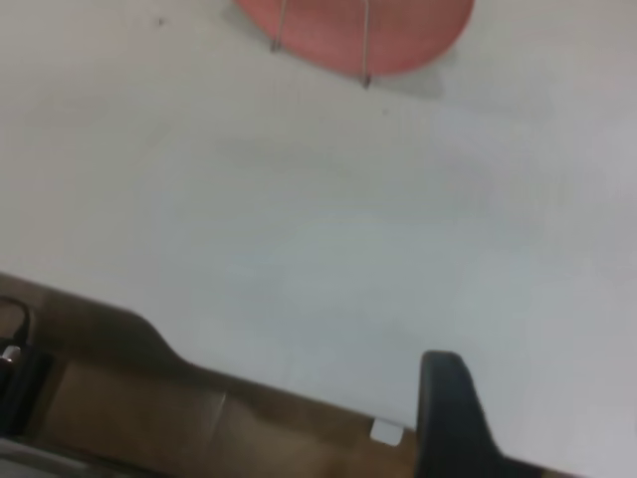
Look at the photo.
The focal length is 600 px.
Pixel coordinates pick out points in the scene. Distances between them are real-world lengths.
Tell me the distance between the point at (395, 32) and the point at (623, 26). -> About 21.3 centimetres.
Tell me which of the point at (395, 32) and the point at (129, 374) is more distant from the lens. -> The point at (129, 374).
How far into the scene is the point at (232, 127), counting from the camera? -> About 49.3 centimetres.
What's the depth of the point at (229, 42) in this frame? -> About 51.7 centimetres.
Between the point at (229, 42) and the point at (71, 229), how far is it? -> About 20.4 centimetres.
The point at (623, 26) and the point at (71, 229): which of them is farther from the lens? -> The point at (623, 26).
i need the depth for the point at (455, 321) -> About 45.2 centimetres.
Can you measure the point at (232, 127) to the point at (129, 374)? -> About 94.9 centimetres.
